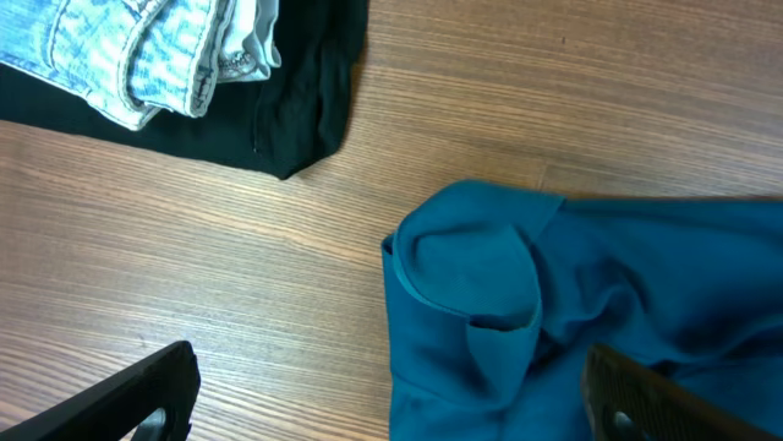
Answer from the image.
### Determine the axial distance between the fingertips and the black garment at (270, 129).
17.2cm.

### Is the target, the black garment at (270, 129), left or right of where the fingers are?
Left.

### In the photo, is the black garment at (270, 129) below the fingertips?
No.

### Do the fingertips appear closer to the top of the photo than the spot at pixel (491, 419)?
Yes.

